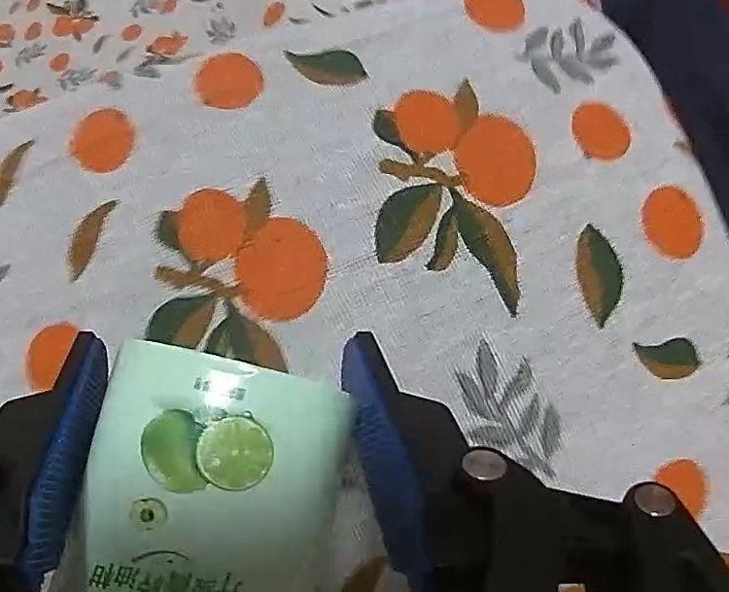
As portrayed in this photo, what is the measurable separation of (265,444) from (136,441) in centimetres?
2.0

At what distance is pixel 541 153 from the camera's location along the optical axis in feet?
0.544

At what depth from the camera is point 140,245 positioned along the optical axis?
6.15 inches

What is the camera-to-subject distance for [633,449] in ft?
0.488

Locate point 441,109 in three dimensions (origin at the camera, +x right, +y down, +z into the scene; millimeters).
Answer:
(24, -53, 168)

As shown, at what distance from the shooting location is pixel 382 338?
153mm

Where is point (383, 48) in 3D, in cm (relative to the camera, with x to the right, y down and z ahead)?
(0.8, -7.4, 17.2)

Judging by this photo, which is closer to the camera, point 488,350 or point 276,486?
point 276,486

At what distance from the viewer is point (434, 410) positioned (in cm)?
9.9

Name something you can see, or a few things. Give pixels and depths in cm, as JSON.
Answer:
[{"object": "pale green lime-printed cup", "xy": [204, 508], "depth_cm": 8.6}]

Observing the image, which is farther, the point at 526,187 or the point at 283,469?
the point at 526,187

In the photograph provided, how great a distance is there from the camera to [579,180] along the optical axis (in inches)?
6.48

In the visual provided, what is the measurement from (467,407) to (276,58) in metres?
0.115

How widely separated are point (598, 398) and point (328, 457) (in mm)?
88

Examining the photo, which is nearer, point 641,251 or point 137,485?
point 137,485

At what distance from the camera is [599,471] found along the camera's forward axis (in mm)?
147

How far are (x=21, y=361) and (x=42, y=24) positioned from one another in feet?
1.586

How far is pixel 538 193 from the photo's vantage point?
0.535 feet
